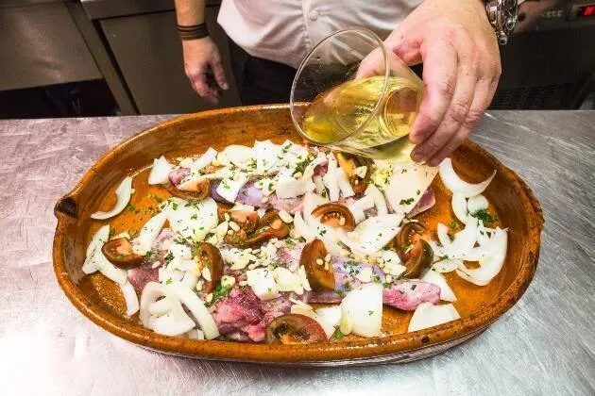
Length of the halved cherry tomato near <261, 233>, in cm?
5.3
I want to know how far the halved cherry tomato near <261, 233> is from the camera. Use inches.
21.2
